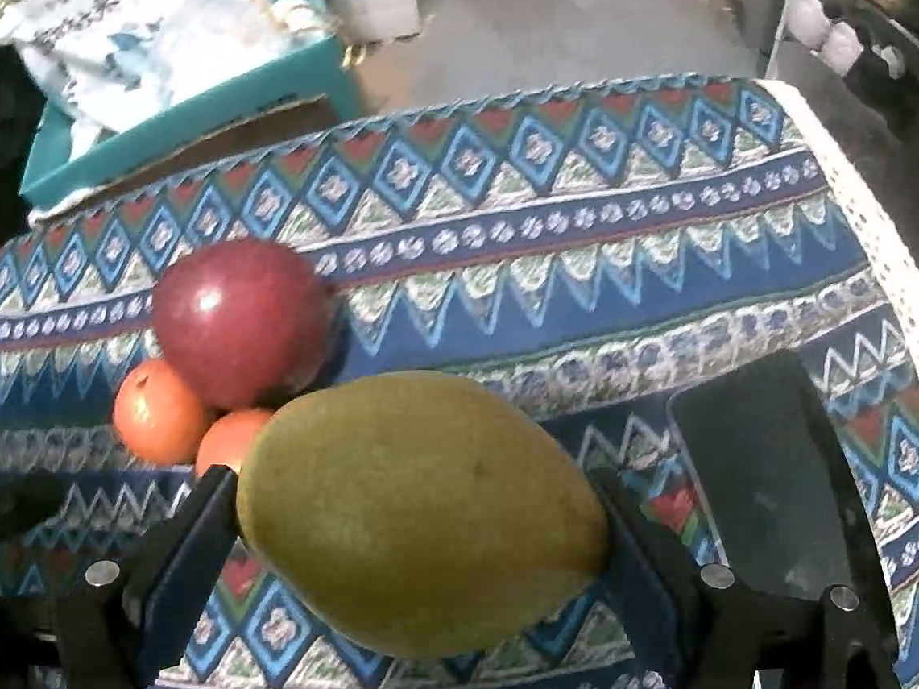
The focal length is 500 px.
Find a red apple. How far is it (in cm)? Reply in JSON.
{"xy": [238, 311], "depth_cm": 16.4}
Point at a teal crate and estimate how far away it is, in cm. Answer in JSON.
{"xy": [310, 71], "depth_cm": 38.5}
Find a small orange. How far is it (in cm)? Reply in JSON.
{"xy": [158, 417], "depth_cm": 18.2}
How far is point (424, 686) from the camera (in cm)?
15.2
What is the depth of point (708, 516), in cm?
15.3
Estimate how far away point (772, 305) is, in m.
0.186
